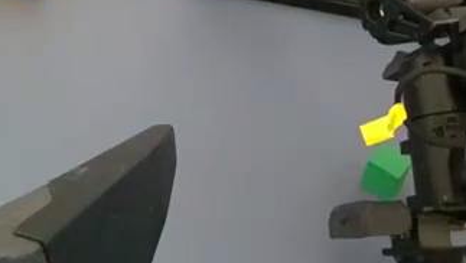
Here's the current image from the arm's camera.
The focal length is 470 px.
how far is the small green cube at (387, 168) away from the gripper tips
In m, please. Return JSON.
=> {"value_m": 0.30}
